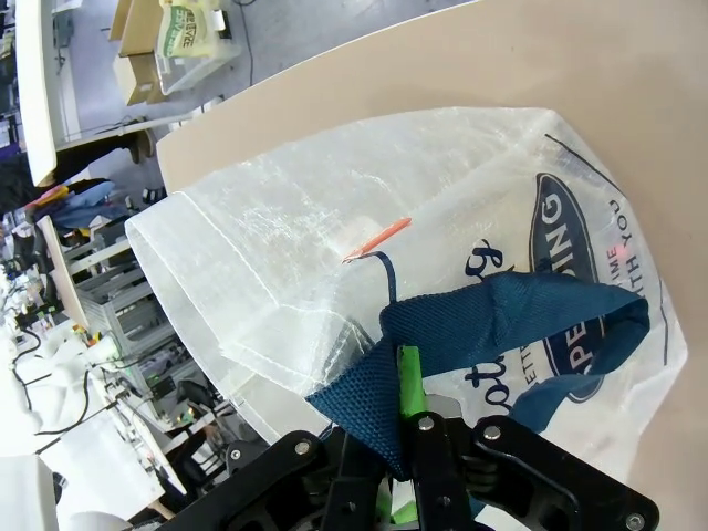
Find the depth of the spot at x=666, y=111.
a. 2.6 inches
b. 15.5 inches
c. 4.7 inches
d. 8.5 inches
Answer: d
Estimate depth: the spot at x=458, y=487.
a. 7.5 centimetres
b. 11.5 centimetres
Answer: a
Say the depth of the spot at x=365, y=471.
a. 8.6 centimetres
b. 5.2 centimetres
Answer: a
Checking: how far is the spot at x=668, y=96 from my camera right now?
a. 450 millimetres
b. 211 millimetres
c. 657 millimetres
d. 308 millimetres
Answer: b
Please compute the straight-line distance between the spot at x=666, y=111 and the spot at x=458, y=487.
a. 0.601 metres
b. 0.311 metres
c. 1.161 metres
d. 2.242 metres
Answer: b
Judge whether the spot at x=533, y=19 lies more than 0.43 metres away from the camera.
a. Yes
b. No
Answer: b
